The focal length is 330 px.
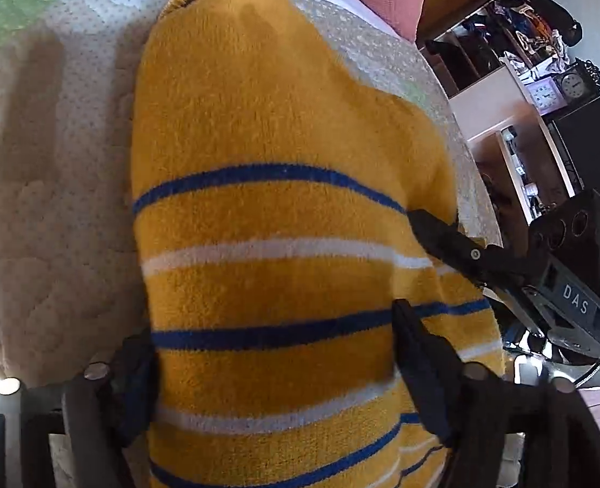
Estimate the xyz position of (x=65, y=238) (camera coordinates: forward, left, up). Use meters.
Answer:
(0.096, 0.083, 0.000)

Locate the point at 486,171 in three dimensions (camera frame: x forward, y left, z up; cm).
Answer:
(153.9, -99.4, 36.1)

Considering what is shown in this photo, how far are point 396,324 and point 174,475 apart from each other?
0.264 feet

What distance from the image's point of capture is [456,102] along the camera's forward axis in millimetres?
1419

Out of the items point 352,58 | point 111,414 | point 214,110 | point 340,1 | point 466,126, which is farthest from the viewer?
point 466,126

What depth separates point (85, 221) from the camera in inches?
4.05

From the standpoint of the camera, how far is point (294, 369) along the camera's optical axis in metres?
0.080

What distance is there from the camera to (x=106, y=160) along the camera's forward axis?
11.3cm

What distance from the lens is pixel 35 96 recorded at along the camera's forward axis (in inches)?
3.72

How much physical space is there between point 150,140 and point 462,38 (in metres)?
2.226

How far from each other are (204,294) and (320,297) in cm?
3.0

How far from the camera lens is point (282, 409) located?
77 millimetres

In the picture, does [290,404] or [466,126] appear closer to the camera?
[290,404]

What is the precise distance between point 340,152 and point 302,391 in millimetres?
72

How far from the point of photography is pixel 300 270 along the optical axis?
0.278 ft

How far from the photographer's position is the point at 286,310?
3.23 inches

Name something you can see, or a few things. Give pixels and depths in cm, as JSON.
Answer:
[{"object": "striped yellow knitted sweater", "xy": [277, 186], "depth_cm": 8.6}, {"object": "big patchwork heart quilt", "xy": [18, 94], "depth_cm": 8.9}]

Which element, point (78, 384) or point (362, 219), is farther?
point (362, 219)
